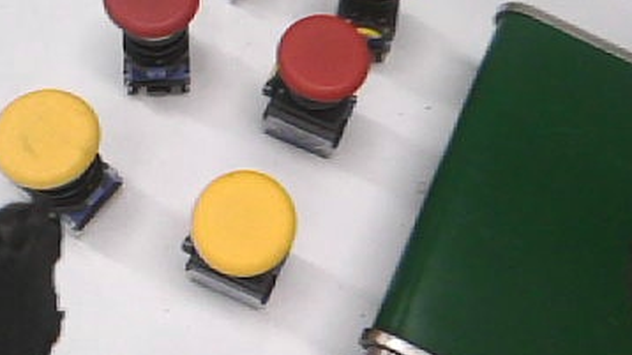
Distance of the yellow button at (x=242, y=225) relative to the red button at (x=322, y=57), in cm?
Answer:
7.5 centimeters
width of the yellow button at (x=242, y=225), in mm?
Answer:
38 millimeters
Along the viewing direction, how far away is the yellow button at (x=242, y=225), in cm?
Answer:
31.4 centimeters
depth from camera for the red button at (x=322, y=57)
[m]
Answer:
0.349 meters
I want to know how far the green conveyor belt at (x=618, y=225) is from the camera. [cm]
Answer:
34.2 centimeters
